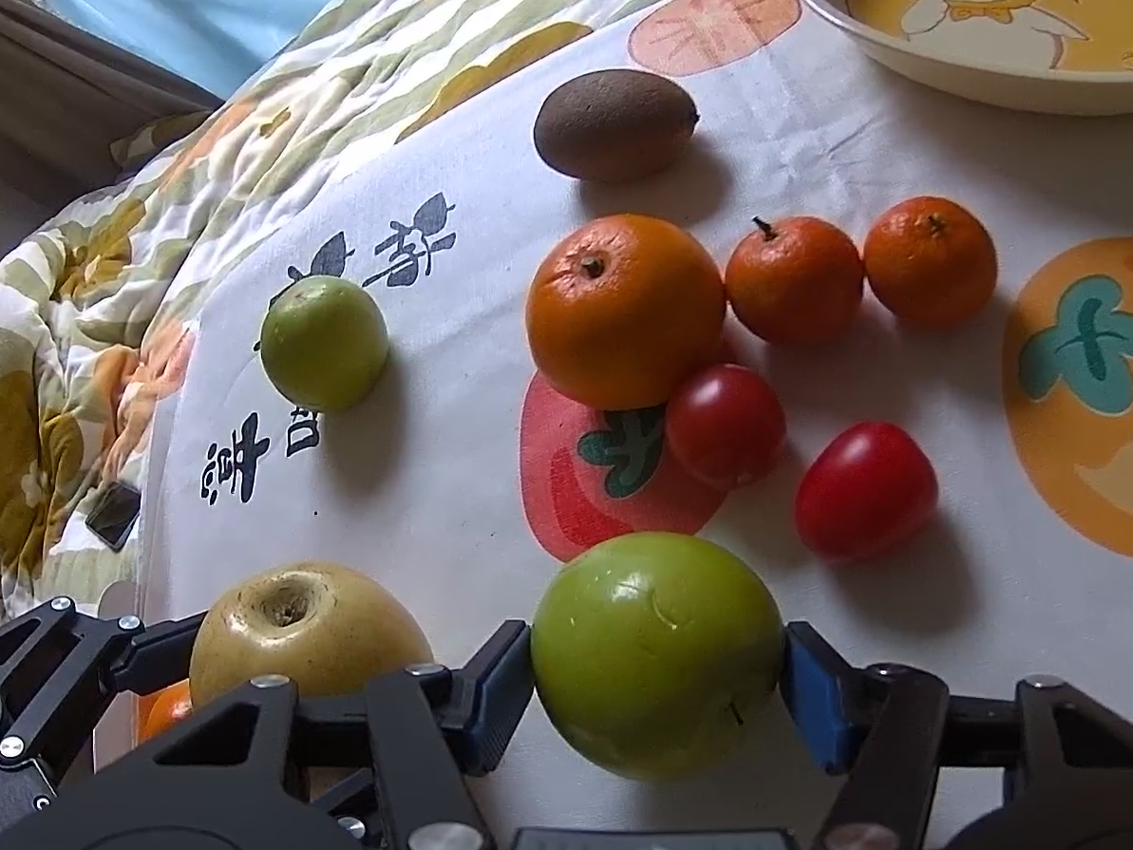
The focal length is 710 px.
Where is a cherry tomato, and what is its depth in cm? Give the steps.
Location: (866, 496)
Opposite edges: (811, 549), (917, 443)
Apparent size = √((917 - 811)² + (549 - 443)²) = 150 px
Actual size ≈ 3.5 cm
Distance = focal length × actual size / apparent size = 710 × 3.5 / 150 = 16.6 cm
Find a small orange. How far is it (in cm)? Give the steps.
Location: (629, 298)
Opposite edges: (545, 377), (702, 247)
Apparent size = √((702 - 545)² + (377 - 247)²) = 204 px
Actual size ≈ 5.6 cm
Distance = focal length × actual size / apparent size = 710 × 5.6 / 204 = 19.5 cm
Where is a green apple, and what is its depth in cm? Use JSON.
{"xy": [654, 637], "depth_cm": 11.6}
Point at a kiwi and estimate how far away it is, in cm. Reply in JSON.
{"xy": [613, 127], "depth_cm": 23.1}
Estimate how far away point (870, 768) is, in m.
0.072
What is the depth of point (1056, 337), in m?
0.169
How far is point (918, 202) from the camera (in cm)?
16.7
